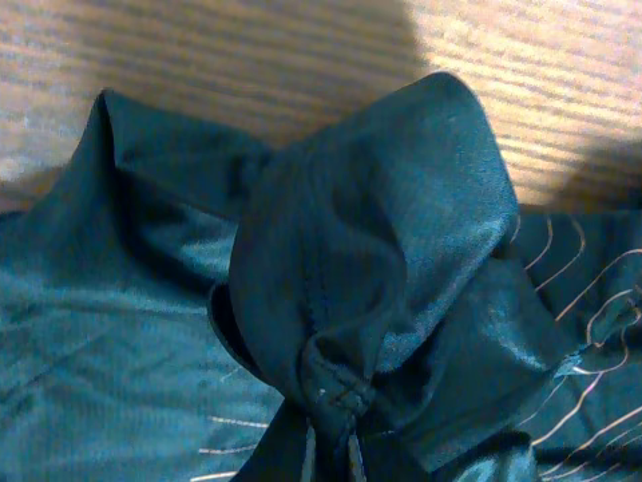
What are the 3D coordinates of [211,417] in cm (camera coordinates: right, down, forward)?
(-4.0, 6.4, 15.9)

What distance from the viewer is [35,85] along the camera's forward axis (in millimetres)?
123

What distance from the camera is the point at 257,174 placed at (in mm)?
143

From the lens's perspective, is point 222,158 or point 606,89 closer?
point 222,158

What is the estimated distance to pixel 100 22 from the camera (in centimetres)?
12.5

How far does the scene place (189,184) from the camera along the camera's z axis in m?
0.139

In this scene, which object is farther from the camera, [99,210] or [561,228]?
[561,228]

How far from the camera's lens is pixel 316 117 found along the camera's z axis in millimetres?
151

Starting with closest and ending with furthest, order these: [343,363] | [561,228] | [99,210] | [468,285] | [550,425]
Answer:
[343,363] < [99,210] < [468,285] < [561,228] < [550,425]

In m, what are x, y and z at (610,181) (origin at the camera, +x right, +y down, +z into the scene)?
(0.139, -0.029, 0.203)

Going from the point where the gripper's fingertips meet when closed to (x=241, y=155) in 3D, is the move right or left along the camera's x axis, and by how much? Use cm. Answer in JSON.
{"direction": "left", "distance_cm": 2.7}

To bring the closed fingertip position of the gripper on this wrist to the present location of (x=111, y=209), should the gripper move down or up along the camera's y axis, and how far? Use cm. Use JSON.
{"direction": "up", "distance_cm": 4.3}

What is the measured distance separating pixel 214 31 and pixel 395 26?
0.063 metres

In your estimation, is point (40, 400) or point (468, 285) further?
point (468, 285)

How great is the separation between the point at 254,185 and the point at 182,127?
0.028m

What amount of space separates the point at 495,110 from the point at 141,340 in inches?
6.26

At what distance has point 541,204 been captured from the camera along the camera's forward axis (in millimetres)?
192

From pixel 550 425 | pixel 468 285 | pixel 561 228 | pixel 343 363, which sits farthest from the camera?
pixel 550 425

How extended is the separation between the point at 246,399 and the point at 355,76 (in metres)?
0.124

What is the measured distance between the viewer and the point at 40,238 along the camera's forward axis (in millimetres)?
124

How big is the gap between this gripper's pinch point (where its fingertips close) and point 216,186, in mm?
77

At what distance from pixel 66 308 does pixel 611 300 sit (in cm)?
22.9

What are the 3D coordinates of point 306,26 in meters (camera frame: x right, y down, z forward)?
(-0.005, -0.071, 0.144)

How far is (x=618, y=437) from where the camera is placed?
23.9 centimetres

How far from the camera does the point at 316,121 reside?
151 mm

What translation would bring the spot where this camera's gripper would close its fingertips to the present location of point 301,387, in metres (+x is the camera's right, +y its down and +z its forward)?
(-0.005, -0.006, -0.013)

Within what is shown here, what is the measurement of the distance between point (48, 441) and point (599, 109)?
0.829 feet
